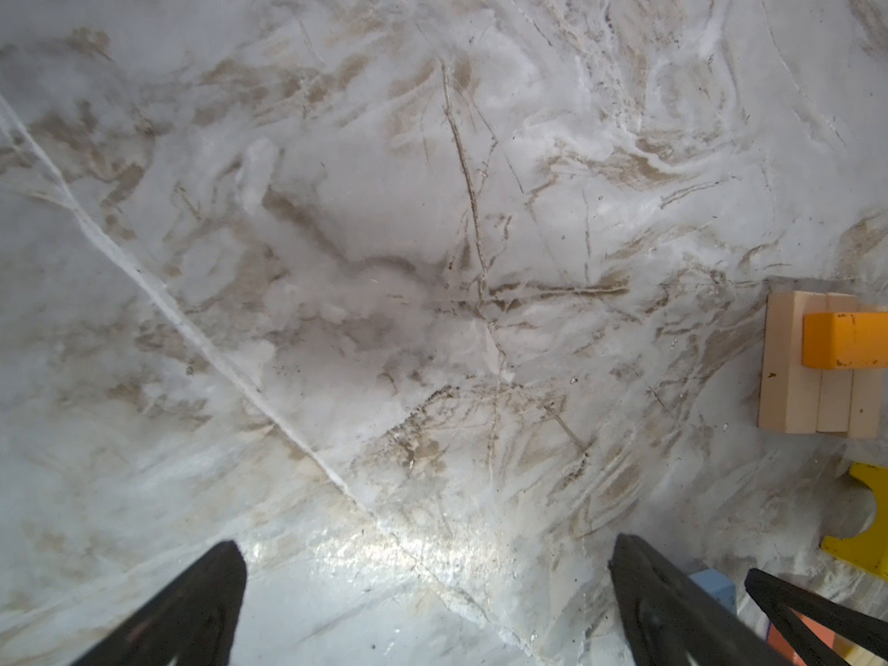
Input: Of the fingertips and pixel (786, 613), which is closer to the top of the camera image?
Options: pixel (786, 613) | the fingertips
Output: the fingertips
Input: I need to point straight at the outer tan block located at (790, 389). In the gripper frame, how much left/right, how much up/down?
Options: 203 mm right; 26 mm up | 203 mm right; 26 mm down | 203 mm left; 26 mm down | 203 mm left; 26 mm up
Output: 203 mm right; 26 mm down
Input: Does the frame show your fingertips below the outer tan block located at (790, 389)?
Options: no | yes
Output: yes
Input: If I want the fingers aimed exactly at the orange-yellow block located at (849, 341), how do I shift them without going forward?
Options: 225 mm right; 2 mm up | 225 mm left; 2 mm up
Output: 225 mm right; 2 mm up
